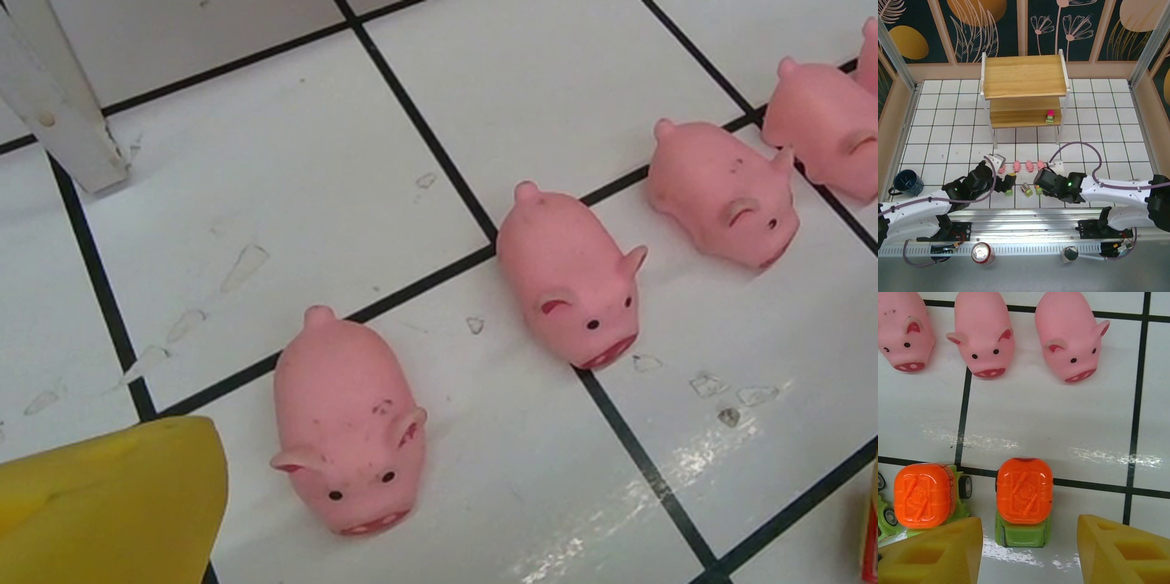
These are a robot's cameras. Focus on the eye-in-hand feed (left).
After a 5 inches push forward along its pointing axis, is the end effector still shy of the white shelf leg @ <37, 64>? no
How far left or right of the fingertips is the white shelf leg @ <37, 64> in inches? left by 5 inches
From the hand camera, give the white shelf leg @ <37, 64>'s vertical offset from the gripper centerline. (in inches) up by 1 inch
